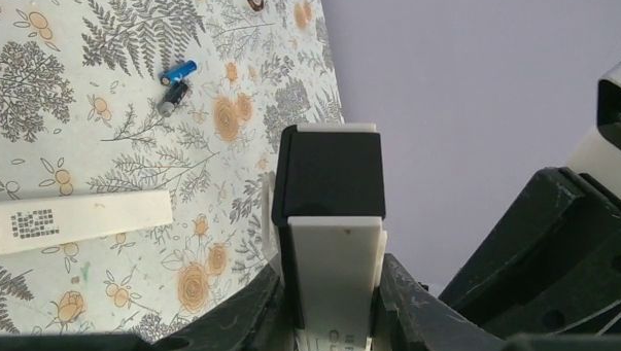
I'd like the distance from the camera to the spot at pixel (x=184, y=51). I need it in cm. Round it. 42 cm.
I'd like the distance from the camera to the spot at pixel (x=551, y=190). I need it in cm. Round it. 18 cm.
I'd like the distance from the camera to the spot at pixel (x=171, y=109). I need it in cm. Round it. 38 cm.
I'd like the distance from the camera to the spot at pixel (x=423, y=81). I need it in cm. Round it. 76 cm.
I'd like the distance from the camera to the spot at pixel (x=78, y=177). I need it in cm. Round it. 30 cm.
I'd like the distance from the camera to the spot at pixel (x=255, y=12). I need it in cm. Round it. 55 cm.
